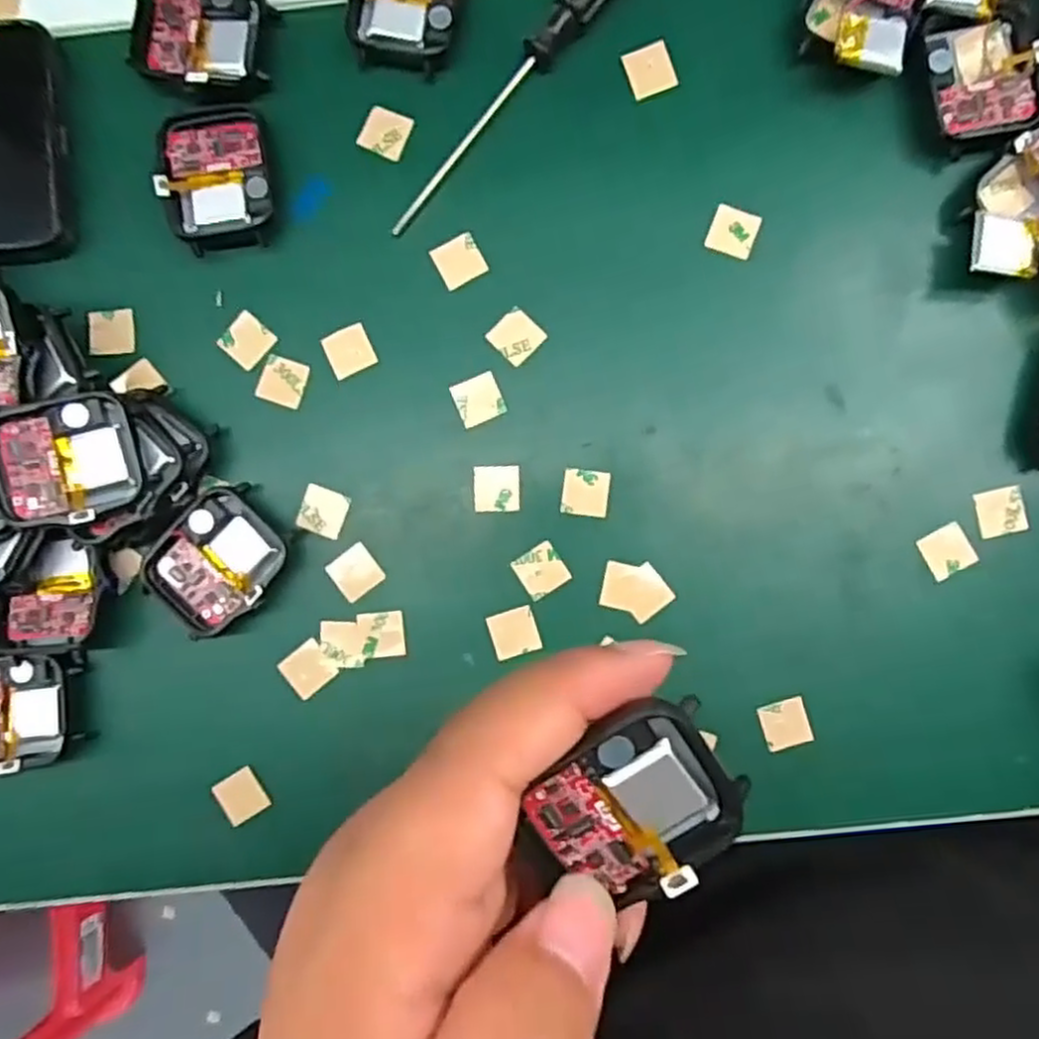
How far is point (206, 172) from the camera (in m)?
0.25
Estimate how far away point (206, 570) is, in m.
0.24
